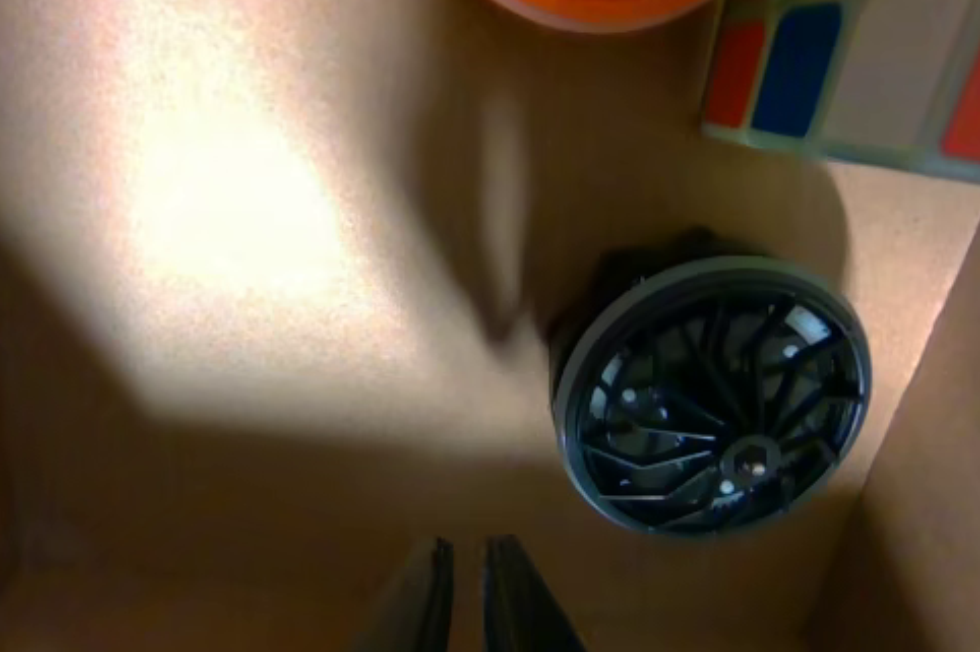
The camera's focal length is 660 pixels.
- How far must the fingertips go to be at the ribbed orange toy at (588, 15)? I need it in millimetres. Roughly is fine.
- ~80 millimetres
